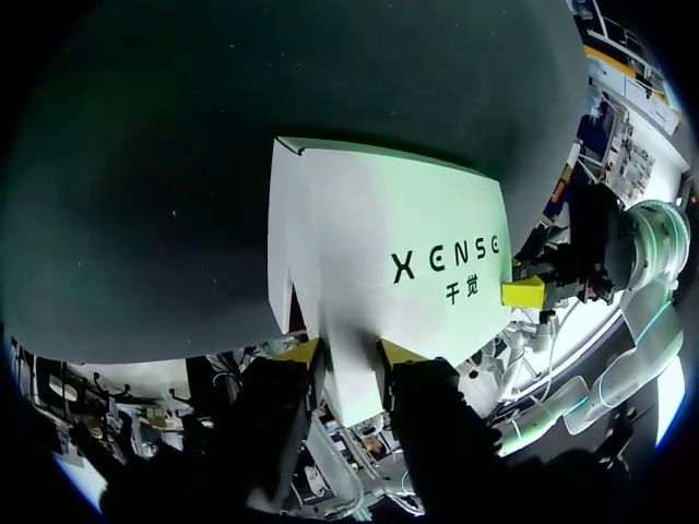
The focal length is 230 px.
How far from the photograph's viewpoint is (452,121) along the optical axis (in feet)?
0.526

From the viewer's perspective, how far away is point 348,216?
0.327ft

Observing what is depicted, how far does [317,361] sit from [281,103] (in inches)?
5.28

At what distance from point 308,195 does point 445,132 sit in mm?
147

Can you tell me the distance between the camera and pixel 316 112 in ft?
0.381

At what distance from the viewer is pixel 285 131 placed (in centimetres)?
11.6

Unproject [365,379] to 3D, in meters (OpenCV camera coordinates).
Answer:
(0.007, 0.063, 0.105)

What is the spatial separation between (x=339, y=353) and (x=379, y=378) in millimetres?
22

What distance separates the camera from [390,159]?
11.1 cm

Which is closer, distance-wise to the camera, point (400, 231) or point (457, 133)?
point (400, 231)

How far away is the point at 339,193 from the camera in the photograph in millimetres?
97

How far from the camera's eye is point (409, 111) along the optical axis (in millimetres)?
140

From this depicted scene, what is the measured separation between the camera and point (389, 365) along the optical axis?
0.280ft

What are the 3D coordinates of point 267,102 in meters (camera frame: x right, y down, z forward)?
(-0.046, -0.084, 0.099)

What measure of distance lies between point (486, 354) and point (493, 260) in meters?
1.737

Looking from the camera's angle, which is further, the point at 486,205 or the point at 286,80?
the point at 486,205

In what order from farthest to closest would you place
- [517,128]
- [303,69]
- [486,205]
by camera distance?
[517,128] > [486,205] > [303,69]
